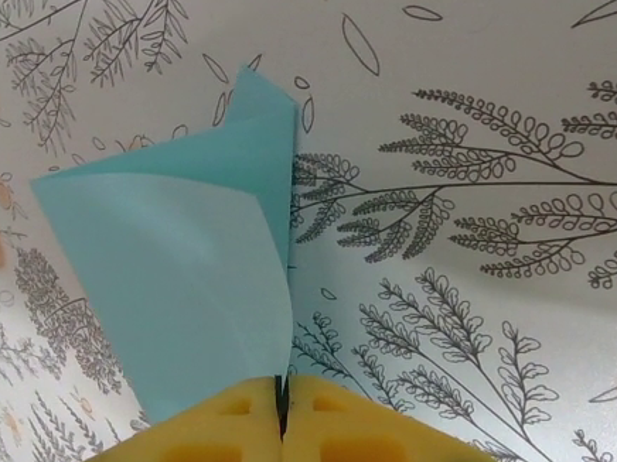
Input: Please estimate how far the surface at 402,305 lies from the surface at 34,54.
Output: Close to 5.6 inches.
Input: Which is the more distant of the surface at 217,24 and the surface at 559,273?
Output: Looks like the surface at 217,24.
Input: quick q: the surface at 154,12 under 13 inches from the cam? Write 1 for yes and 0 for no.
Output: 1
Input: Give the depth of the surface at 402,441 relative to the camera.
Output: Close to 2.8 inches.
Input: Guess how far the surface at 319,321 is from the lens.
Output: Looks like 5.5 inches.
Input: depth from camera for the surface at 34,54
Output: Approximately 6.8 inches.
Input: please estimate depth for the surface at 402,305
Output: That's 4.8 inches.
